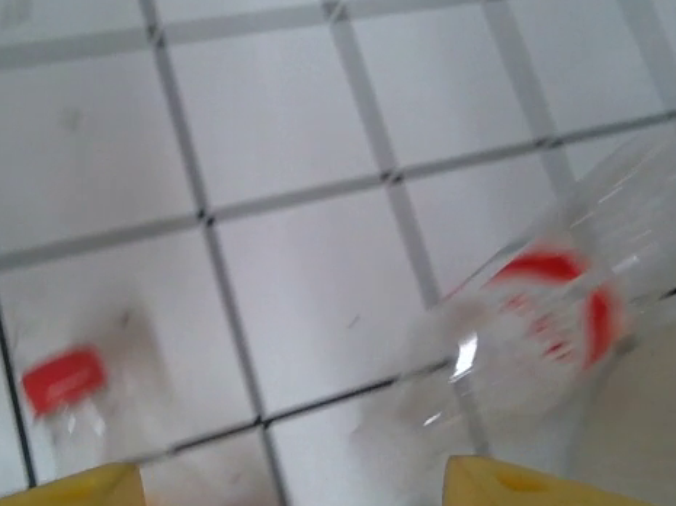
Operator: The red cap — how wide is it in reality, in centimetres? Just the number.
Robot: 1.8
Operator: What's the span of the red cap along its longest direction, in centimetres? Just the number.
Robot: 2.8
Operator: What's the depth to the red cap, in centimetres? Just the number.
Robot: 21.1
